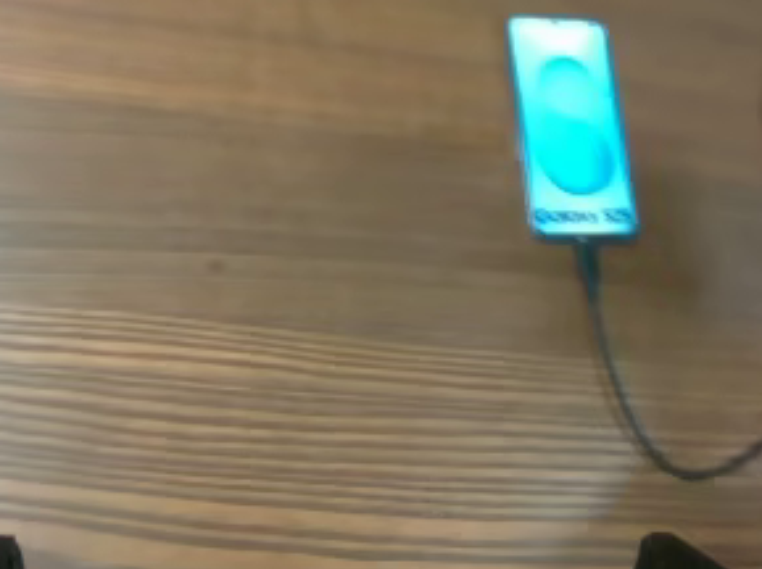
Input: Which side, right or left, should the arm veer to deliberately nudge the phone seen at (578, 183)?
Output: right
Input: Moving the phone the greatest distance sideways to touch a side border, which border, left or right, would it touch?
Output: left
